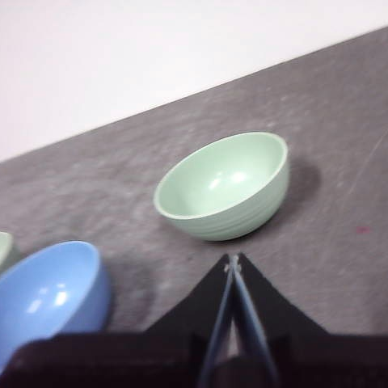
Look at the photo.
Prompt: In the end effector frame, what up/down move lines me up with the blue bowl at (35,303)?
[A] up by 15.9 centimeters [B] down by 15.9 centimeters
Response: B

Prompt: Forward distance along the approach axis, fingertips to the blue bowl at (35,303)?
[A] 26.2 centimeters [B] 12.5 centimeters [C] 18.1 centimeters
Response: C

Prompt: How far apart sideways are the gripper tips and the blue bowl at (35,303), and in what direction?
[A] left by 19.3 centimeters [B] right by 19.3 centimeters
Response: A

